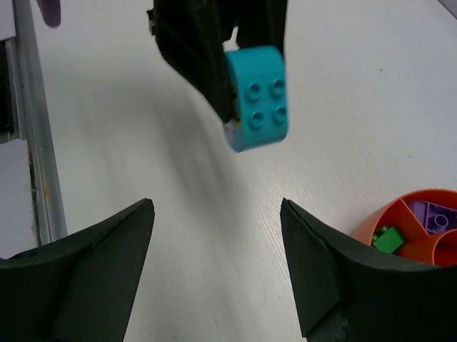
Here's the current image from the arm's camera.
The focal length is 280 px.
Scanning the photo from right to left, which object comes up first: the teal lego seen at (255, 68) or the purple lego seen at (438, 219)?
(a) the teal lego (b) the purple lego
(b) the purple lego
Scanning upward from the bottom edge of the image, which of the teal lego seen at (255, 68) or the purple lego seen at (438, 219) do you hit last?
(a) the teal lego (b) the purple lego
(a) the teal lego
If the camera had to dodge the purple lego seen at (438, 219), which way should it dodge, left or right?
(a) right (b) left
(b) left
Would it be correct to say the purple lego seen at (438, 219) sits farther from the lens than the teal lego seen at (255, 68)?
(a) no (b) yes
(b) yes
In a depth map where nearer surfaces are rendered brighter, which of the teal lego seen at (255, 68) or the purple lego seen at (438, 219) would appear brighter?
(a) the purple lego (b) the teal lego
(b) the teal lego
